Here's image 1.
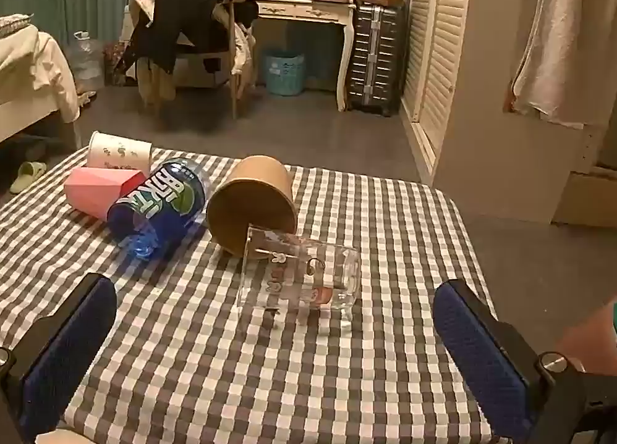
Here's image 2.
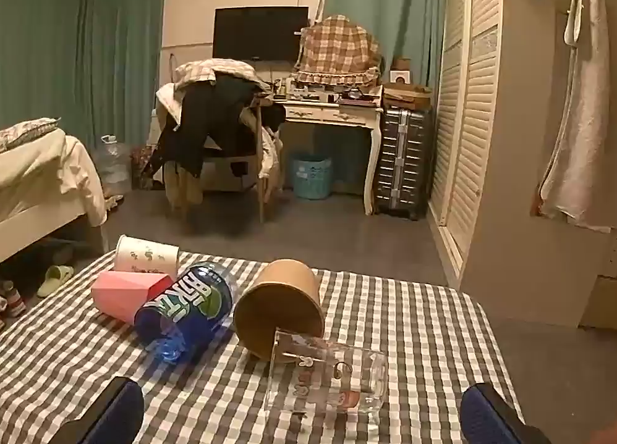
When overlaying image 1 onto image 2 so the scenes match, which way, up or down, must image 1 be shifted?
down
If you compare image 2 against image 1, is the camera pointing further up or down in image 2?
up
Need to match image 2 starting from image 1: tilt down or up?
up
